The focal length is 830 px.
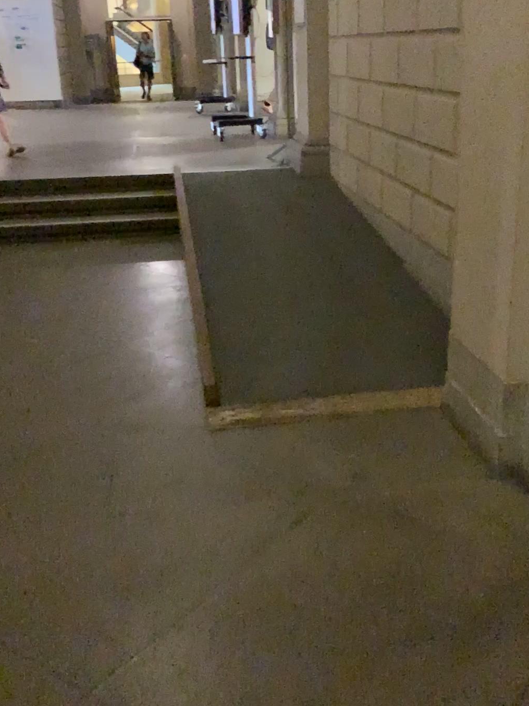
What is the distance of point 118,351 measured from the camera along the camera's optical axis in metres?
4.17

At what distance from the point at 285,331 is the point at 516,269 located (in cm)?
160

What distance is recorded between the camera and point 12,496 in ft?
9.43

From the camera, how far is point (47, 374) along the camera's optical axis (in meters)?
3.92

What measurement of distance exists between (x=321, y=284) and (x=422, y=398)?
1.41 meters

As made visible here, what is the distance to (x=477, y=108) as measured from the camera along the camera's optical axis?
275cm

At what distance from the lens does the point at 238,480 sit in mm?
2908

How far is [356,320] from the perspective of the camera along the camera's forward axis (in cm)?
423

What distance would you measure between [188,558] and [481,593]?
844 millimetres

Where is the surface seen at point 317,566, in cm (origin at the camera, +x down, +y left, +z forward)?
(61, -15, 241)

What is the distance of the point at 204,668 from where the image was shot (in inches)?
80.3

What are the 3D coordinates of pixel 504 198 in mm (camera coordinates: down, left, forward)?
(-510, -796, 2727)

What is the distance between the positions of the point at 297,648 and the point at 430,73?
3157mm

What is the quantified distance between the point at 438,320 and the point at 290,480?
167 cm

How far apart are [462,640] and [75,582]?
1.08m

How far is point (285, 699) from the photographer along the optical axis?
1.93 m

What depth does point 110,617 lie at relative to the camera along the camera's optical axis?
7.35ft

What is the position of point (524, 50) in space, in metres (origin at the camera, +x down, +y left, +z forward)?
(-0.92, -0.79, 2.49)
